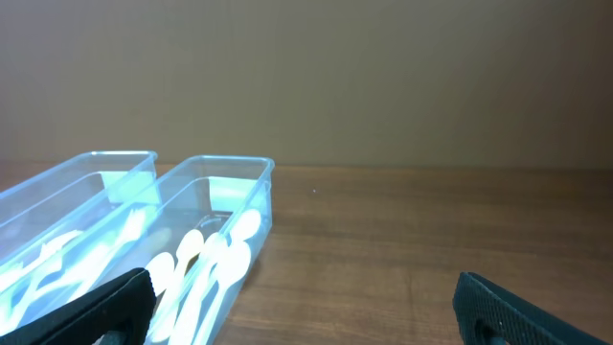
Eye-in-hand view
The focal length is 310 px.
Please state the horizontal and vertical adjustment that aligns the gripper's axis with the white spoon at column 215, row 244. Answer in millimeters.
75 to the left and 94 down
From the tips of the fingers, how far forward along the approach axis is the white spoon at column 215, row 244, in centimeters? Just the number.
14.0
